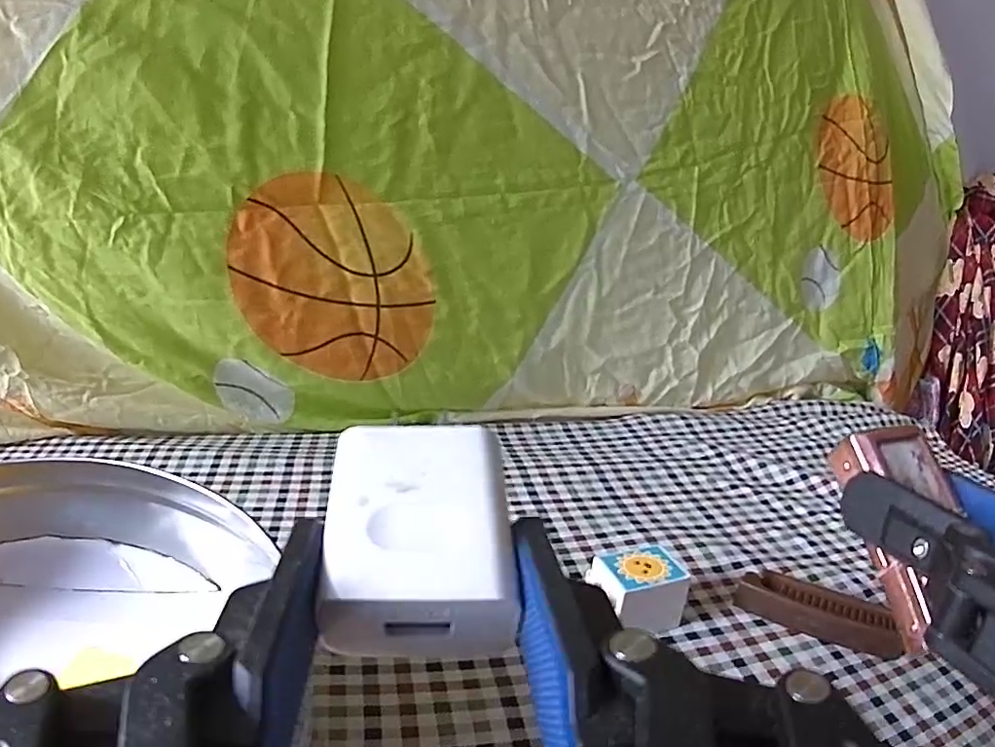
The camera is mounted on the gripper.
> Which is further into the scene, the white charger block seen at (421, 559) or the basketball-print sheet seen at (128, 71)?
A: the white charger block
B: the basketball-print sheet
B
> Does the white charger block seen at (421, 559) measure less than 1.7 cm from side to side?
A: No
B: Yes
A
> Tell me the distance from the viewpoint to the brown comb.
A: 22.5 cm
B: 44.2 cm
A
